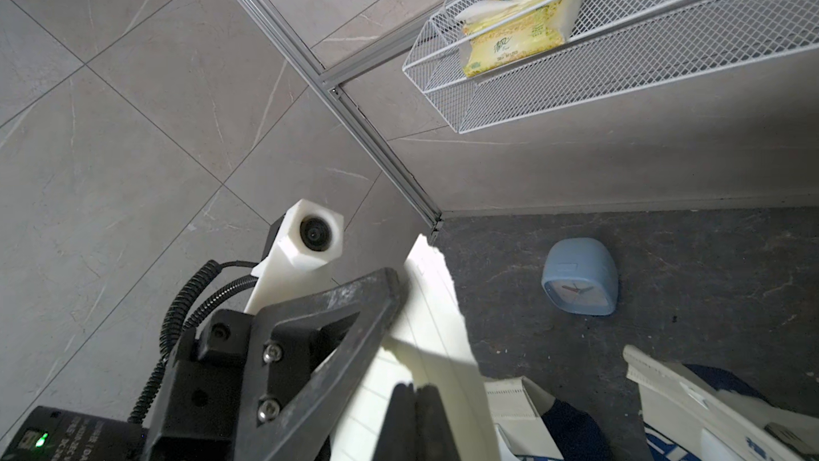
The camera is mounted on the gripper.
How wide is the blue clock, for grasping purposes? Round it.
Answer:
roughly 10 cm
